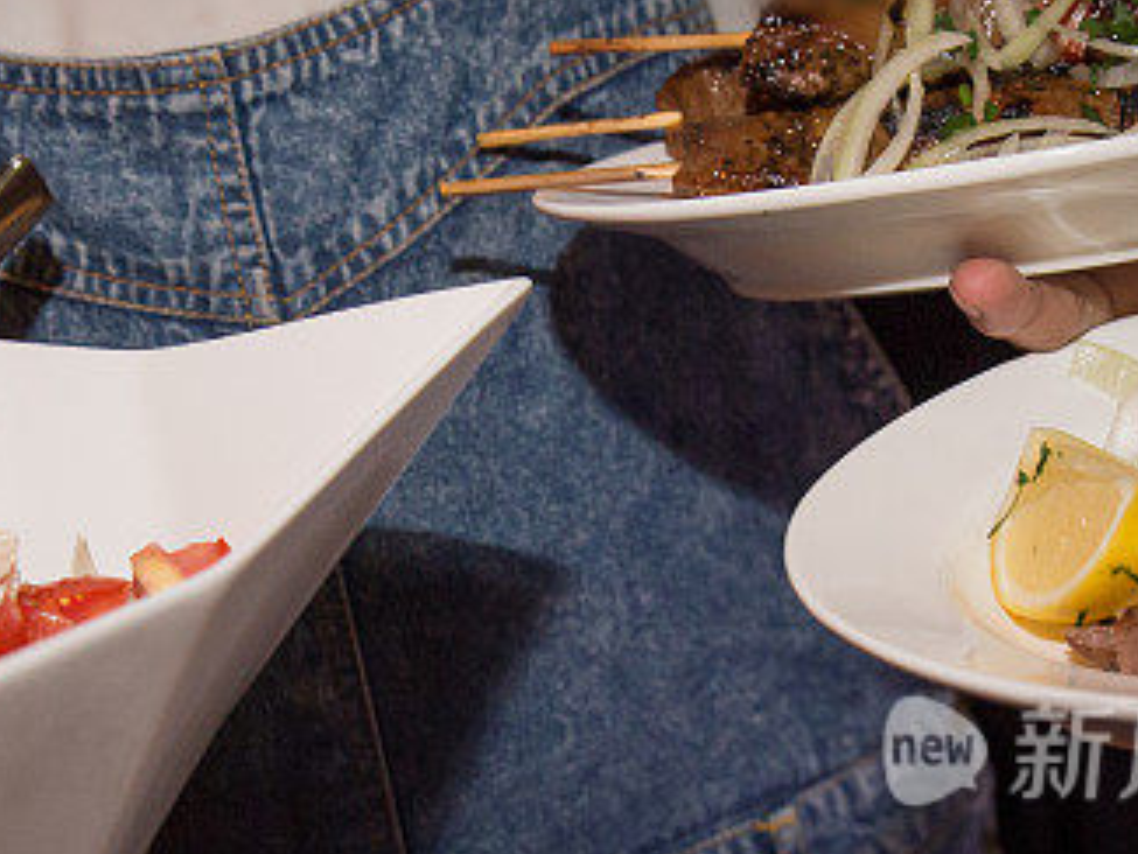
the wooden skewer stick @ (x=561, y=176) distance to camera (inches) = 18.3
